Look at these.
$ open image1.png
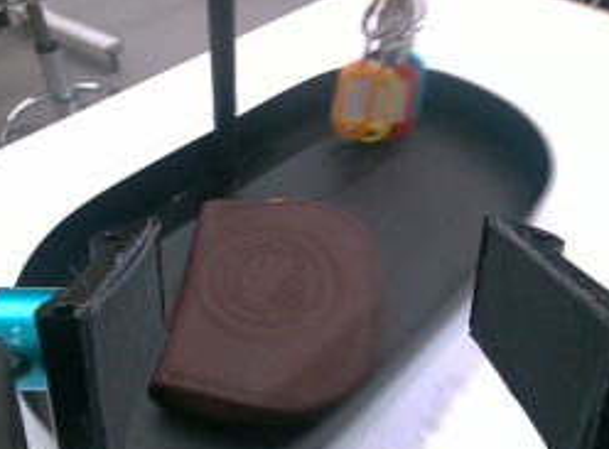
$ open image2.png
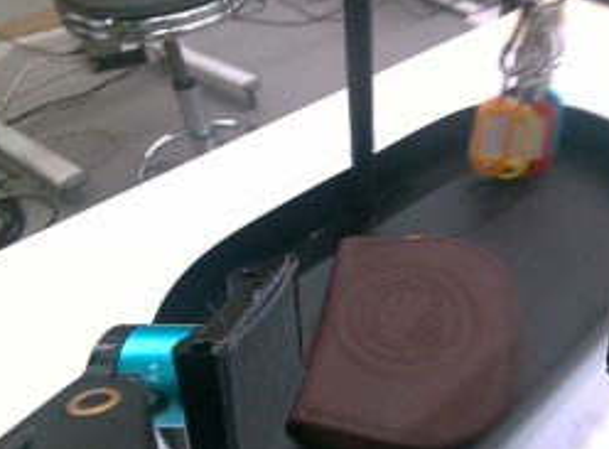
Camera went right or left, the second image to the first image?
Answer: right
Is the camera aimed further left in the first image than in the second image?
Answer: no
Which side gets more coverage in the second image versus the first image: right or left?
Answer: left
